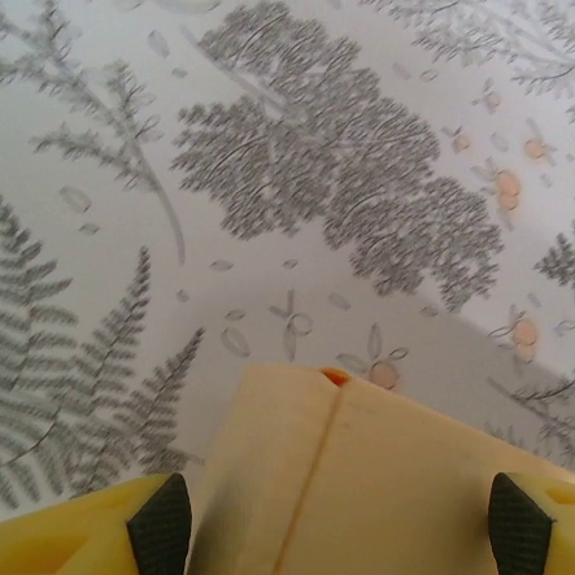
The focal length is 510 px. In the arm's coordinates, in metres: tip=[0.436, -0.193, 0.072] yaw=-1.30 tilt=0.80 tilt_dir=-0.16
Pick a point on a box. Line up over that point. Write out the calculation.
Box: pixel (339, 521)
Spot straight below the gripper: (339, 497)
Gap right in the image ≈ -0.005 m
Gap up in the image ≈ -0.003 m
Image right, in the arm's axes = (cos(yaw), sin(yaw)) = (cos(-1.30), sin(-1.30)) = (0.267, -0.964)
Image up, in the arm's axes = (-sin(yaw), cos(yaw)) = (0.964, 0.267)
Move = gap right · image right + gap up · image up = -0.005 · (0.267, -0.964) + (-0.003) · (0.964, 0.267) = (-0.004, 0.004) m
Goal = tip + move = (0.436, -0.193) + (-0.004, 0.004) = (0.432, -0.189) m
Length of the move = √((-0.004)² + 0.004²) = 0.006 m
Already lined up (within 0.02 m)? 0.006 < 0.02, so yes
